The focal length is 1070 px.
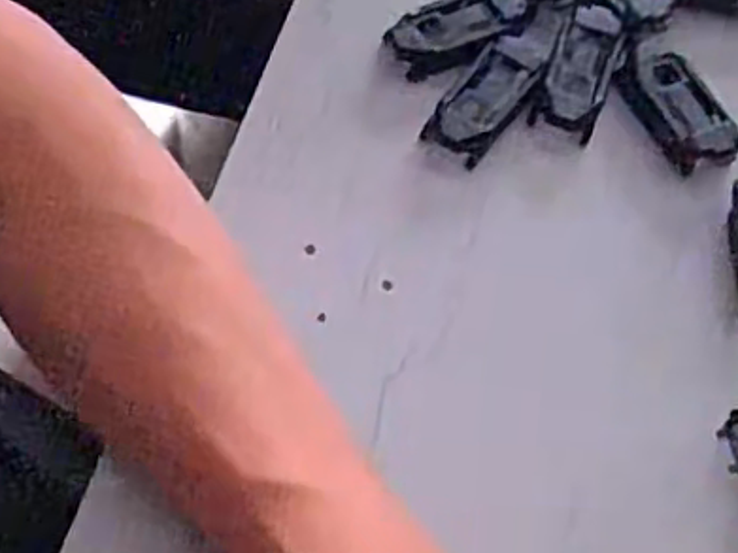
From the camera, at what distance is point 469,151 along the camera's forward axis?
359 mm

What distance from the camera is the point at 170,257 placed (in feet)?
0.903

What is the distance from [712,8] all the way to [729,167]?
0.216ft

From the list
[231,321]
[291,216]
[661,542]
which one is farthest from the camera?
[291,216]

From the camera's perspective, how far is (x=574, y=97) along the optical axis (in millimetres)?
367

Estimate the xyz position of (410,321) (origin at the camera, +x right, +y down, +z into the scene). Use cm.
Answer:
(1.3, 1.4, 33.7)

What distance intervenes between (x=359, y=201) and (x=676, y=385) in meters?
0.113

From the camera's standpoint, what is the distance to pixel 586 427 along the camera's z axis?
32.8 centimetres

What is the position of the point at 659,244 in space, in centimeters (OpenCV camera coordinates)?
(9.3, -1.1, 35.5)

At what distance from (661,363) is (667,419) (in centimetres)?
1.8

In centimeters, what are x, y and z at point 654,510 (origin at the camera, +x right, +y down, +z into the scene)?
(8.1, 6.6, 31.9)

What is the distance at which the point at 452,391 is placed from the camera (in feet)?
1.075

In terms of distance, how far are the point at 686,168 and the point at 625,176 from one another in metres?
0.020

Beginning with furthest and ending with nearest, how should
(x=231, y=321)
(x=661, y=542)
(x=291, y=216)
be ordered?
(x=291, y=216) > (x=661, y=542) > (x=231, y=321)

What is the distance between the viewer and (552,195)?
35.8cm

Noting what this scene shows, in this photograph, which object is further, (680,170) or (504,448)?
(680,170)

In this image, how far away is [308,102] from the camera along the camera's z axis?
0.370 m

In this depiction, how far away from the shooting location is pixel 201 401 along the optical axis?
0.264 metres

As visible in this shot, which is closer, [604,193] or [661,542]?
[661,542]

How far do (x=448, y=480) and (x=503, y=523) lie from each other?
0.019 m

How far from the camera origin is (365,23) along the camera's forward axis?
0.389 m

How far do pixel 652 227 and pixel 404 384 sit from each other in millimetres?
100
